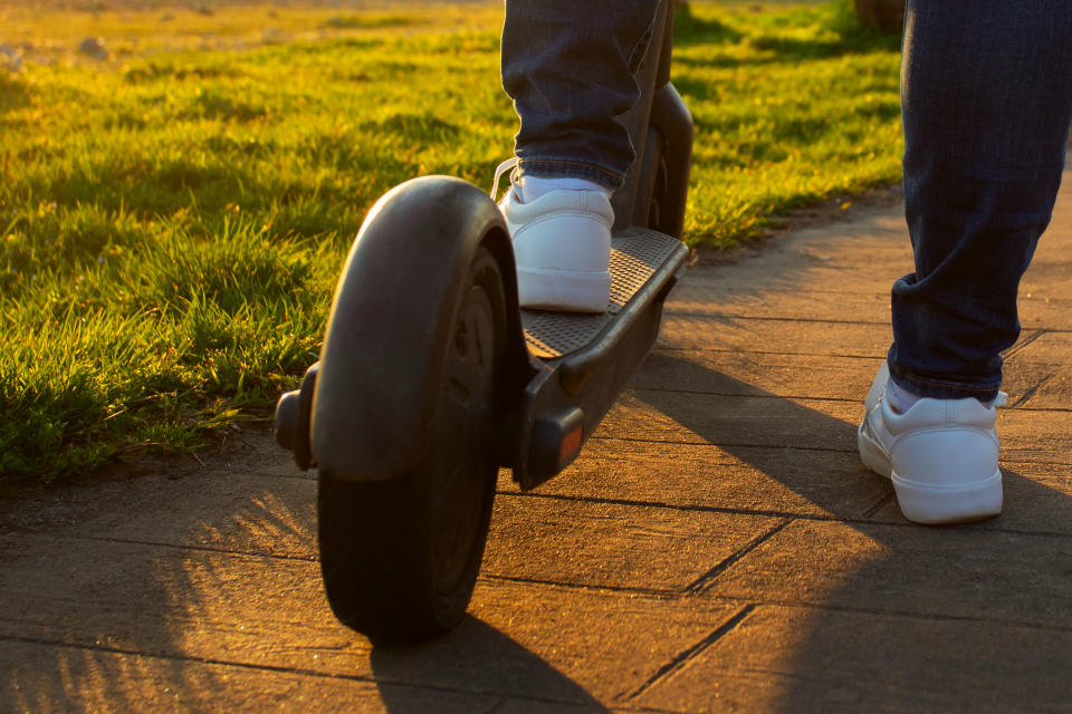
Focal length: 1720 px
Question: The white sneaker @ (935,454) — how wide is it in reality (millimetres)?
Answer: 111 mm

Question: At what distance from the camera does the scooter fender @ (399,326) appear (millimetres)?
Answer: 1014 mm

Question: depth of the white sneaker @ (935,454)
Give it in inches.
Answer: 49.8 in

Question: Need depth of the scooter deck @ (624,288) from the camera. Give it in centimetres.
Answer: 137.8 cm

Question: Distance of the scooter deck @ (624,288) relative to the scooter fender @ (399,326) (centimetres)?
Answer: 39.5 cm

